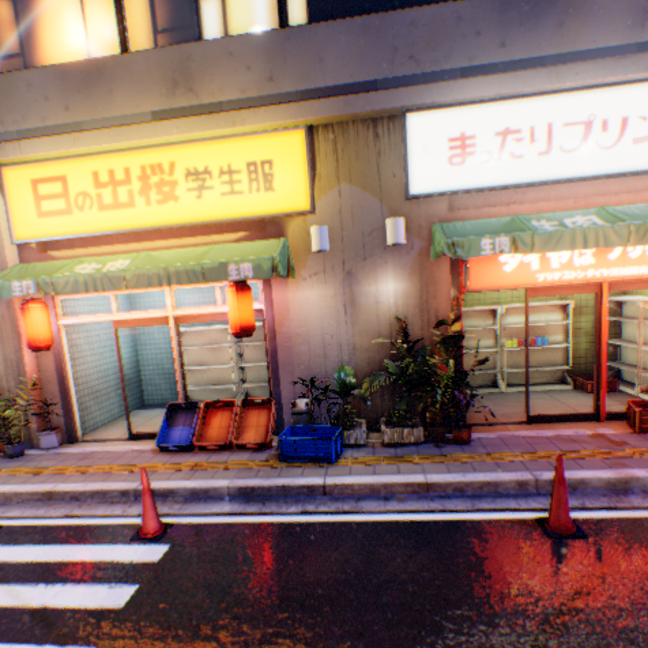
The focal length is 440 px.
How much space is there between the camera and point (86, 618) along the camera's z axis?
3.73 m

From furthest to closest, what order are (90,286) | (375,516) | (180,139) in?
1. (180,139)
2. (90,286)
3. (375,516)

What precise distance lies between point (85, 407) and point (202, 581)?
636cm

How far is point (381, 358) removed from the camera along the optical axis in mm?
7795

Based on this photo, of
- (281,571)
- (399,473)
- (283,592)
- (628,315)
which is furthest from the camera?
(628,315)

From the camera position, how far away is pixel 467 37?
278 inches

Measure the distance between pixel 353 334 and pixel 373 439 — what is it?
74.2 inches

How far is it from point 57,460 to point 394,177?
768 centimetres

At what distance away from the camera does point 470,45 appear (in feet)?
23.2

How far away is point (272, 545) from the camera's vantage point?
4.74 meters

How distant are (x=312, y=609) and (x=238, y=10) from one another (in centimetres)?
911

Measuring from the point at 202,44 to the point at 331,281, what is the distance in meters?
4.34

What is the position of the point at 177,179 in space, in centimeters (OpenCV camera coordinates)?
(-256, -249, 778)

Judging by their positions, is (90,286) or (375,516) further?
(90,286)

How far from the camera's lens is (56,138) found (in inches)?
308

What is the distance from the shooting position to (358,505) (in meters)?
5.51

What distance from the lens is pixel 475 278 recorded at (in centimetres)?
750

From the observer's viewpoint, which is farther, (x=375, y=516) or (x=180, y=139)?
(x=180, y=139)

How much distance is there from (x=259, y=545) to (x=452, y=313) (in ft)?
15.5

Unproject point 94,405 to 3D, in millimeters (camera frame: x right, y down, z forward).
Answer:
(-5095, 1823, 9442)

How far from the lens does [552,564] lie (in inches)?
161

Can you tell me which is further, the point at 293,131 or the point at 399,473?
the point at 293,131

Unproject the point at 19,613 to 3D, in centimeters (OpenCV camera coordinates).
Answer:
(-289, 275, 386)
